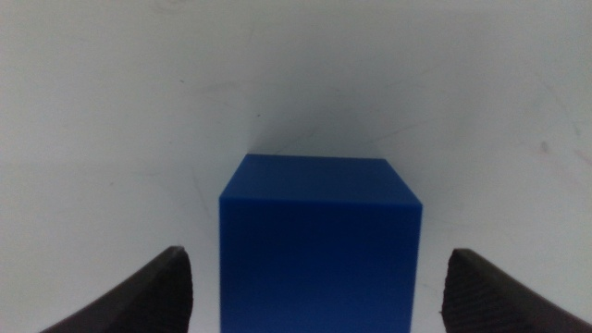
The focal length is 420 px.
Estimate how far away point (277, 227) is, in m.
0.104
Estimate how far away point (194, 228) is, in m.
0.159
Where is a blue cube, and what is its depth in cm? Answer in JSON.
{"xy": [321, 213], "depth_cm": 10.3}
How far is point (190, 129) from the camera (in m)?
0.152
